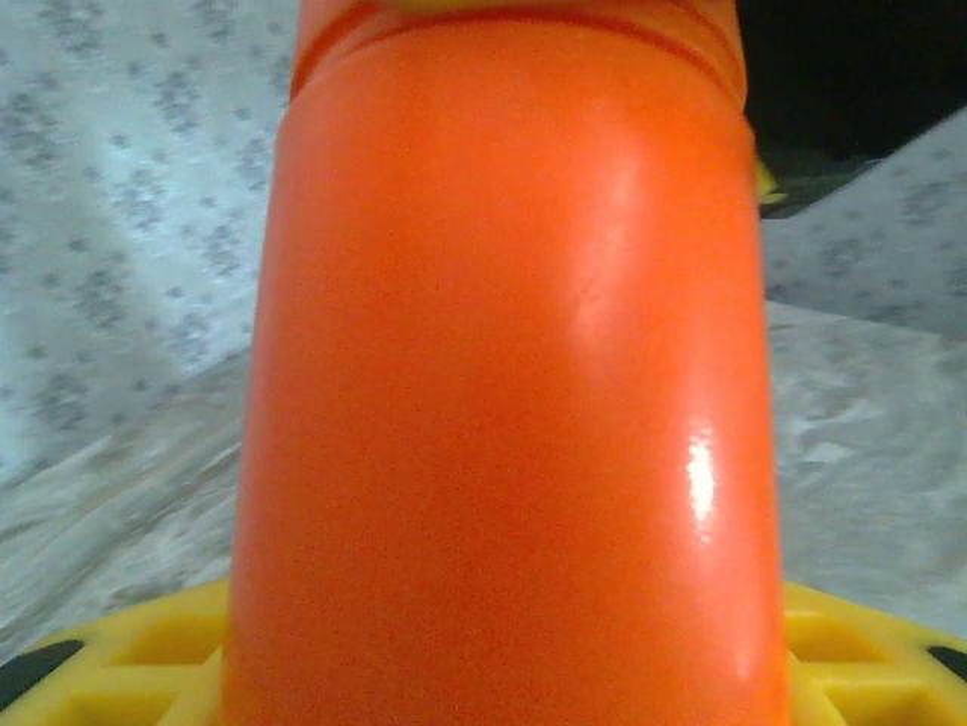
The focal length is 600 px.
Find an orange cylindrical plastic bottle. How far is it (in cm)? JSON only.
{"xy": [508, 502], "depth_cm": 4.6}
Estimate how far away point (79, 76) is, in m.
0.428
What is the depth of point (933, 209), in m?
0.565
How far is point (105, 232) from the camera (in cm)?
46.4
